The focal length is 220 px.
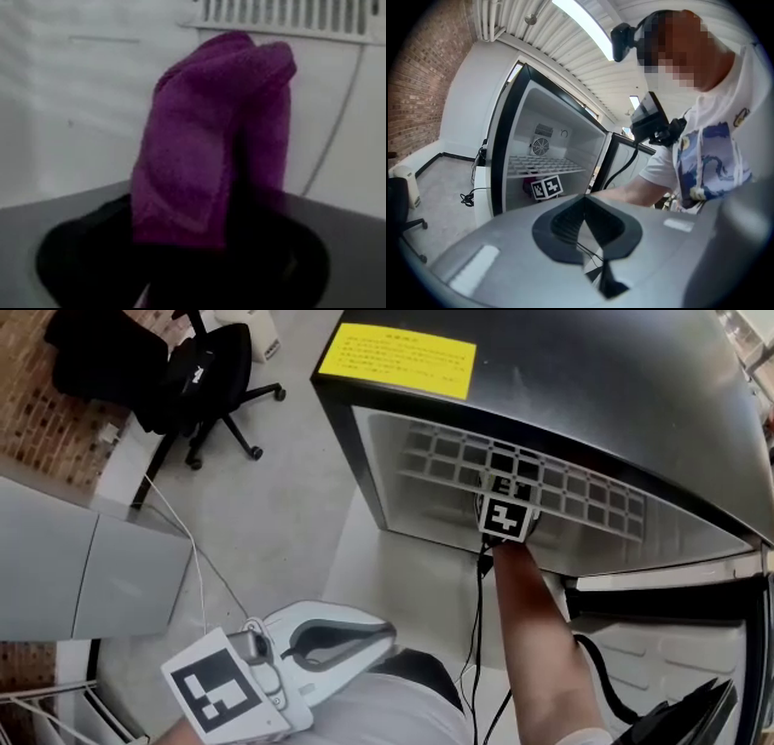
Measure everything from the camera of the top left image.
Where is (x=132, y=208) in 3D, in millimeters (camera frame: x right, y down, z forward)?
(-23, 21, 88)

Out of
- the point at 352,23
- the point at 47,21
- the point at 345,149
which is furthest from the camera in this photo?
the point at 47,21

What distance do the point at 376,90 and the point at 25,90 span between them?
21.7cm

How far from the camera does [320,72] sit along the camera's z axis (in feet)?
0.275

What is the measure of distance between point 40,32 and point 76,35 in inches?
1.53

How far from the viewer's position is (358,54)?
0.075 m

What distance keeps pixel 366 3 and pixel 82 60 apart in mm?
154

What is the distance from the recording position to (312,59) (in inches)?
3.26

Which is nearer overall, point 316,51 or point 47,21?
point 316,51

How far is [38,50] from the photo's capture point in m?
0.127

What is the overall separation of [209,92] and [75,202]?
0.071m

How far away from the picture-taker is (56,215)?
0.076 meters

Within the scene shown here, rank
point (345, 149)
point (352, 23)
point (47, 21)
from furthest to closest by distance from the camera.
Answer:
point (47, 21), point (345, 149), point (352, 23)

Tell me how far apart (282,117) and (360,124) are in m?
0.036

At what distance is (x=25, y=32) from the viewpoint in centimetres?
11.9

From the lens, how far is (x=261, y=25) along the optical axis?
3.26 inches

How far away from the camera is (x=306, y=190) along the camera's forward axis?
108 mm

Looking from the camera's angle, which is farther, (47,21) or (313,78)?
(47,21)

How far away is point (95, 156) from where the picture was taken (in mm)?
144

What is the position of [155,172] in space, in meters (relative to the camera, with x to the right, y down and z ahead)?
(-0.014, 0.008, 0.087)

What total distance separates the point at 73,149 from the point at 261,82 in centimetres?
13.0

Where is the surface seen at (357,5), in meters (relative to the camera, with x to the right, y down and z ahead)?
(0.072, -0.056, 0.066)

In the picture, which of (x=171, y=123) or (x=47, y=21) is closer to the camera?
(x=171, y=123)
